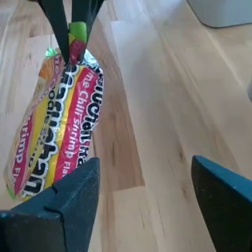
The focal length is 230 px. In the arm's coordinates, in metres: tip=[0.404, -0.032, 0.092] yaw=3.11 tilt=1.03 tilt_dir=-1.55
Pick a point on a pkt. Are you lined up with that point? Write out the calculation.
Pkt: pixel (54, 129)
Spot straight below the gripper: (149, 223)
Offset right in the image ≈ -0.052 m
Offset up in the image ≈ 0.026 m
Image right, in the arm's axes = (cos(yaw), sin(yaw)) = (cos(3.11), sin(3.11)) = (-1.000, 0.032)
Image up, in the arm's axes = (-sin(yaw), cos(yaw)) = (-0.032, -1.000)
Move = offset right · image right + offset up · image up = -0.052 · (-1.000, 0.032) + 0.026 · (-0.032, -1.000) = (0.051, -0.028) m
Target = tip + move = (0.404, -0.032) + (0.051, -0.028) = (0.455, -0.060) m
Distance to move = √(0.051² + (-0.028)²) = 0.058 m
Lined up (within 0.02 m)? 0.058 ≥ 0.02, so no
